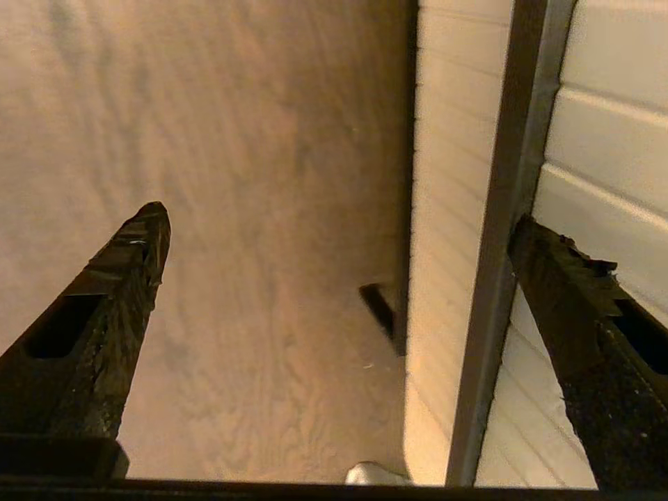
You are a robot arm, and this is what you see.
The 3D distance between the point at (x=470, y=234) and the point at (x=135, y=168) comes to 10.3 inches.
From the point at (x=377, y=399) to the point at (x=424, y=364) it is 10.3 inches.
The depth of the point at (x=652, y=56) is 5.4 inches.
